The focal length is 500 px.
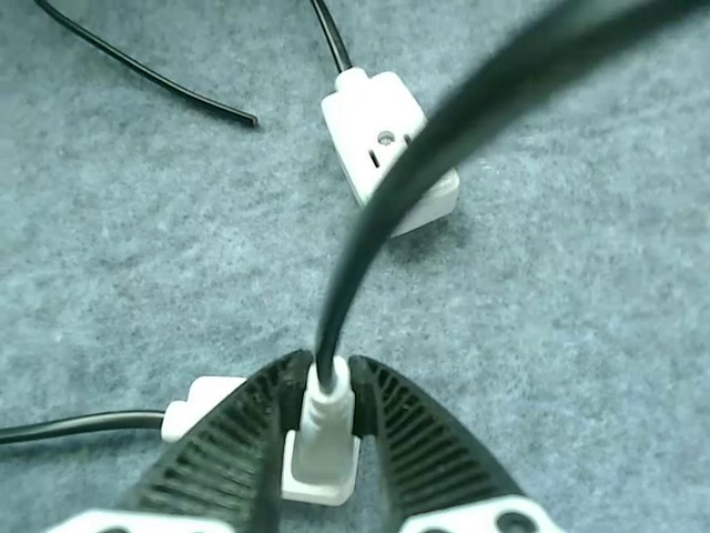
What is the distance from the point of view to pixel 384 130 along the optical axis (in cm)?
14.3

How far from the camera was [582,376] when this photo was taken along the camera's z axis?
0.146 meters

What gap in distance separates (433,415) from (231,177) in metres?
0.103

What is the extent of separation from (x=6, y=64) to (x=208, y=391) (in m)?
0.141

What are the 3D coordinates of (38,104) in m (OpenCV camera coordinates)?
(-0.113, -0.056, 0.172)

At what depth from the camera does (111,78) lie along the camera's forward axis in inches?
6.79

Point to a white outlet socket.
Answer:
(392,156)

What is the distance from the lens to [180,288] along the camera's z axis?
6.11 inches

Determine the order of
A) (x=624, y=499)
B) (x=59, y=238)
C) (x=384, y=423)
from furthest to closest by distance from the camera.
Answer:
(x=59, y=238) → (x=624, y=499) → (x=384, y=423)

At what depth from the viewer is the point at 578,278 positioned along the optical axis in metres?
0.152

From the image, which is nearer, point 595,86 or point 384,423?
point 384,423

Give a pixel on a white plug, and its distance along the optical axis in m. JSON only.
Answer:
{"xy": [318, 459], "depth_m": 0.114}

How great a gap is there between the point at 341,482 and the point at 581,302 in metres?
0.087

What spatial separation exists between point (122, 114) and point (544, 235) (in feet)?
0.472

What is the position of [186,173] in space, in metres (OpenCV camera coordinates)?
(-0.059, -0.030, 0.163)

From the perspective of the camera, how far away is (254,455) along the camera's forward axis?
8.8cm

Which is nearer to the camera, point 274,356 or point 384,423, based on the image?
point 384,423

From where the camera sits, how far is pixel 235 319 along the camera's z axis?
0.153 meters

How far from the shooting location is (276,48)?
172mm
